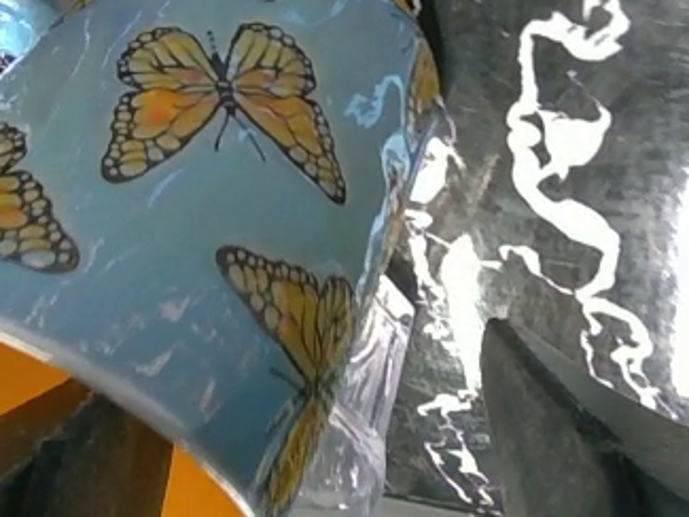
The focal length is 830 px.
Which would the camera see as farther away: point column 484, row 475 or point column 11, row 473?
point column 484, row 475
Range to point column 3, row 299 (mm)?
103
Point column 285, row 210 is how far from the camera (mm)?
132
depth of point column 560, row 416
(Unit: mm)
98
